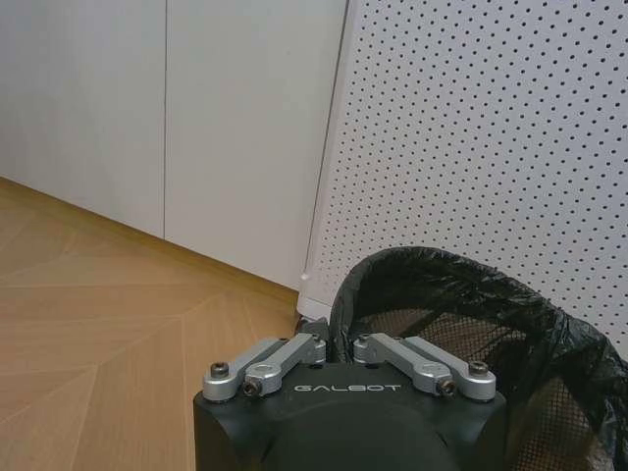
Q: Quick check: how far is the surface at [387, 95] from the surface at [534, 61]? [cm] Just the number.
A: 19.8
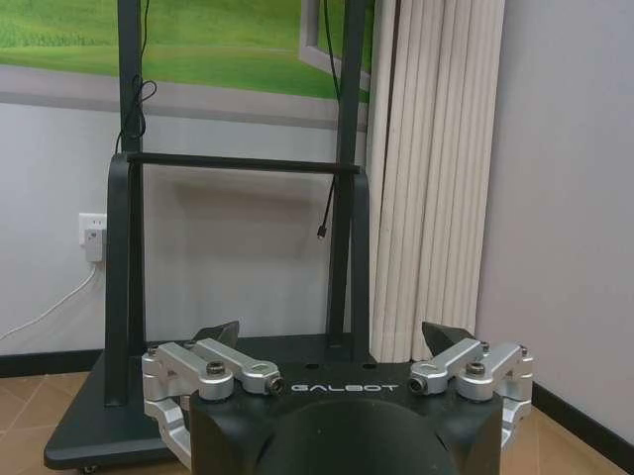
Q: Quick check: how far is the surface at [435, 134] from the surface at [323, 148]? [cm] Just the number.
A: 31.1
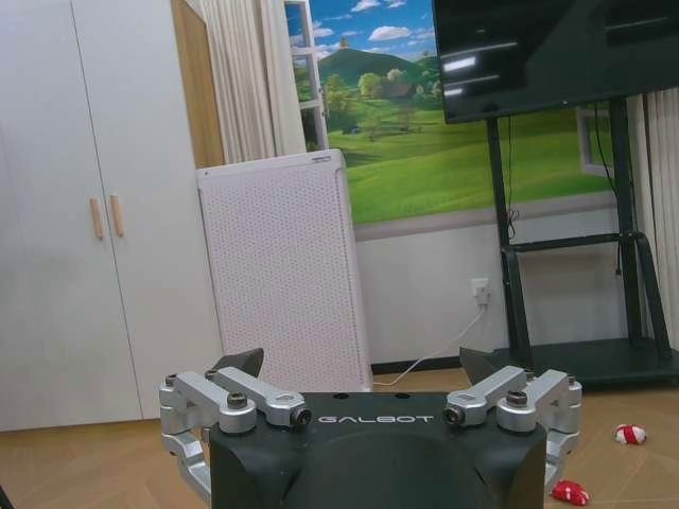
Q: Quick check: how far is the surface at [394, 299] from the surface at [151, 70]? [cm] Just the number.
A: 141.7
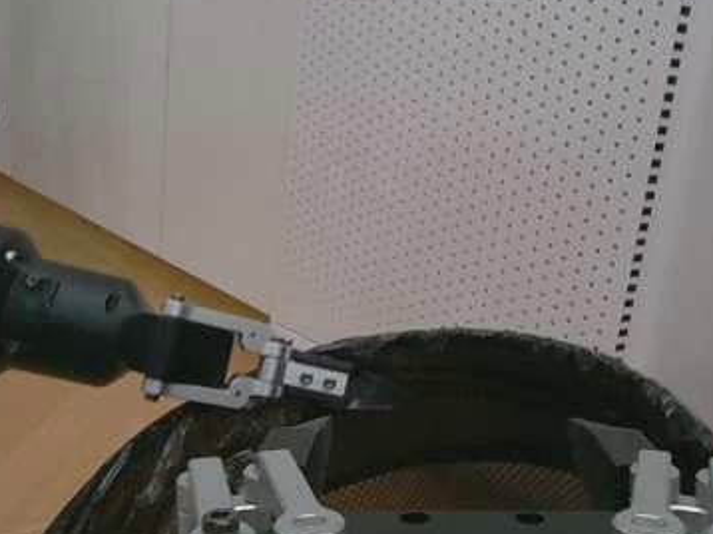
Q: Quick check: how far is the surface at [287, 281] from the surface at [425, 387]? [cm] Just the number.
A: 70.0
